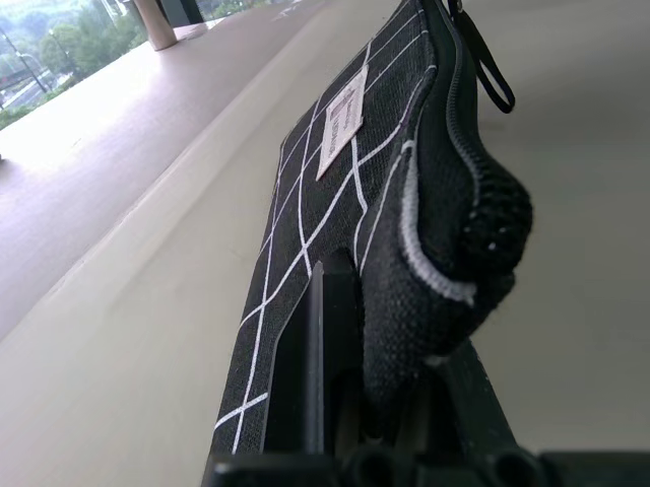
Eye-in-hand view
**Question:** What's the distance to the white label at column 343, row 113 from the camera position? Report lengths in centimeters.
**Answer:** 15.3 centimeters

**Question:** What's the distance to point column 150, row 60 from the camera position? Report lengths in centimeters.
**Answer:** 60.8 centimeters

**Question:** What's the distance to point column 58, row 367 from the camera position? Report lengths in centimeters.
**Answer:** 17.3 centimeters

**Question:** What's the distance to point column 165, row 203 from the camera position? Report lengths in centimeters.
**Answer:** 25.7 centimeters

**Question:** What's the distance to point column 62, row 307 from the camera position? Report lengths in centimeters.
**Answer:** 20.3 centimeters

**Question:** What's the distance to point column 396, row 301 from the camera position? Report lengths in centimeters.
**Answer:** 6.1 centimeters

